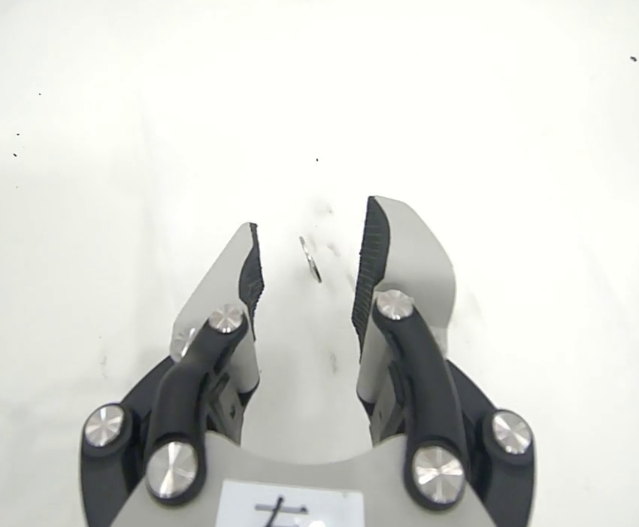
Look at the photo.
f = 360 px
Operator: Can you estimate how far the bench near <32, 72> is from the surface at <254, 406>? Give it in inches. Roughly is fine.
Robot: 9 in
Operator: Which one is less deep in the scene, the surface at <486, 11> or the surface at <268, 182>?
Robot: The surface at <268, 182>
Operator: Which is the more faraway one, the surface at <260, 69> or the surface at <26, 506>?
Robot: The surface at <260, 69>
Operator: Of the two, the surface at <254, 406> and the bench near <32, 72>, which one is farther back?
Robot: The bench near <32, 72>
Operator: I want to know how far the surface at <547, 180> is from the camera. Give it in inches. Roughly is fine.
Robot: 7 in
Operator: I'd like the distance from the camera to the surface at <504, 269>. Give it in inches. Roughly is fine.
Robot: 7 in
